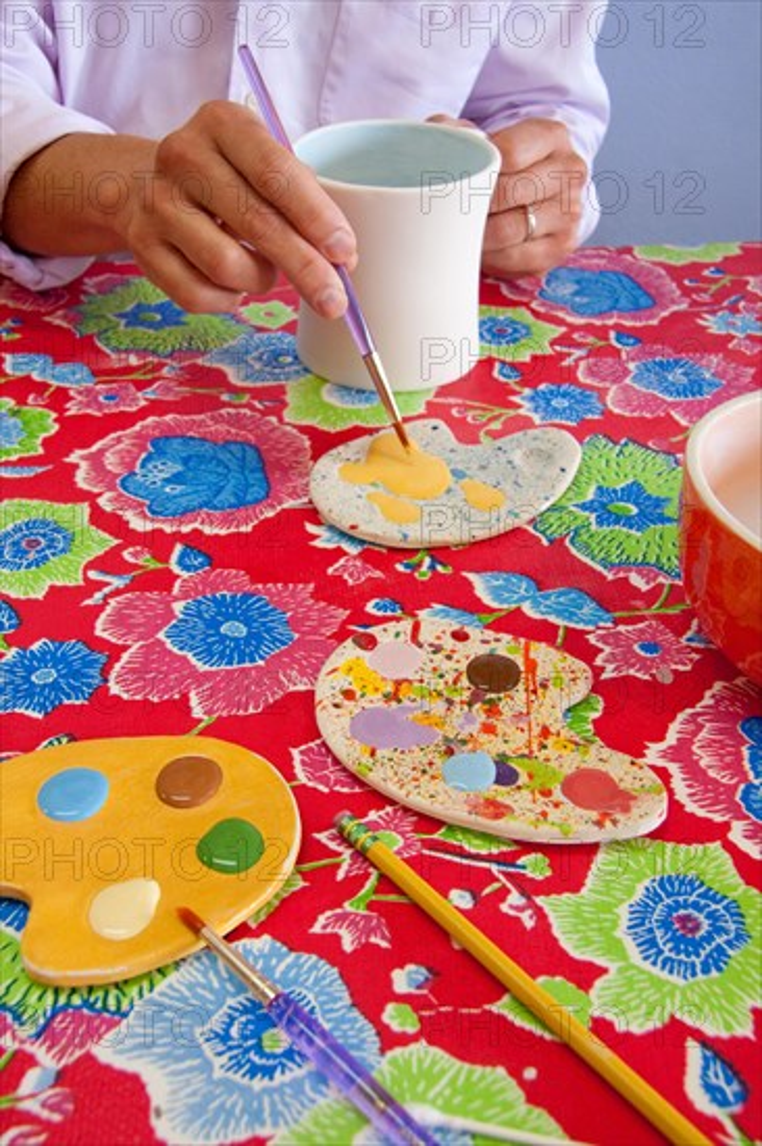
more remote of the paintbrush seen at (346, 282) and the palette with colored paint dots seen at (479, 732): paintbrush
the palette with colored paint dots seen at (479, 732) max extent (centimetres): 11.9
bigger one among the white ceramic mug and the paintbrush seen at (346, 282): paintbrush
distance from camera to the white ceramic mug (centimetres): 78.7
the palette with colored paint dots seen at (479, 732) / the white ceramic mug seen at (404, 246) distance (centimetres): 23.4
